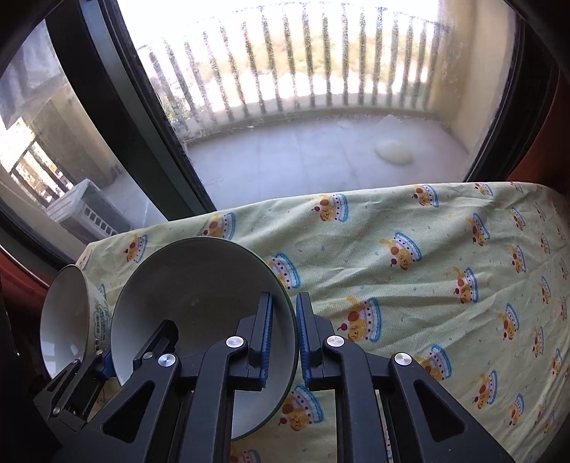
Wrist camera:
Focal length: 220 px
Q: distance from camera to the spot at (x=214, y=64)? Give it in mm.
A: 235 millimeters
Q: distance from camera to the spot at (x=178, y=227)? Give it in mm.
A: 229 millimeters
Q: distance from camera to the spot at (x=334, y=233)? Give it in mm.
A: 201 millimeters
Q: distance from camera to the spot at (x=462, y=183)? Give it in mm.
A: 214 millimeters
Q: distance from camera to the spot at (x=455, y=281)? Give it in mm.
A: 162 millimeters
Q: distance from camera to the spot at (x=423, y=197)? Give it in mm.
A: 210 millimeters
Q: dist the spot at (x=178, y=227) to the spot at (x=269, y=238)? Give it in mm.
A: 110 millimeters
